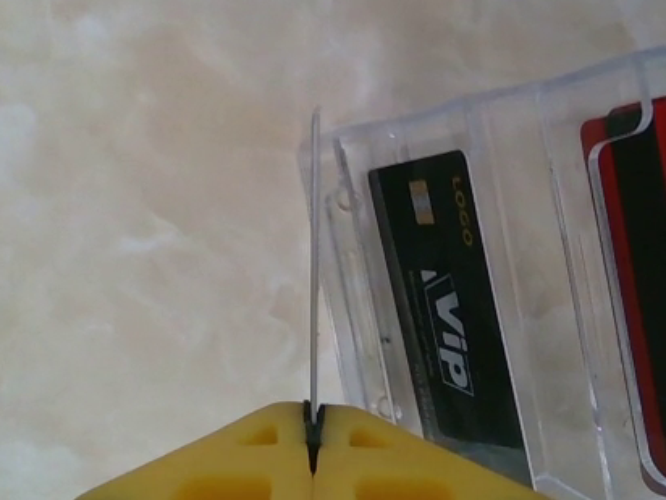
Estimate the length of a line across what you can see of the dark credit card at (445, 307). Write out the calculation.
True size ≈ 7.1 cm
Opposite edges: (415, 161), (473, 441)
Size in pixels = sqrt((473 - 415)^2 + (441 - 161)^2) = 286 px
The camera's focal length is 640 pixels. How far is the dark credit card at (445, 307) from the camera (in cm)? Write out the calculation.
Depth = focal length * true size / size in pixels = 640 * 7.1 / 286 = 15.9 cm
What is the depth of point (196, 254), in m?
0.178
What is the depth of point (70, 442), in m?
0.174
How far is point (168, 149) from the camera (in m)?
0.177
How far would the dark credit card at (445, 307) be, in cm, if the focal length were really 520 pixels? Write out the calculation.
Depth = focal length * true size / size in pixels = 520 * 7.1 / 286 = 12.9 cm
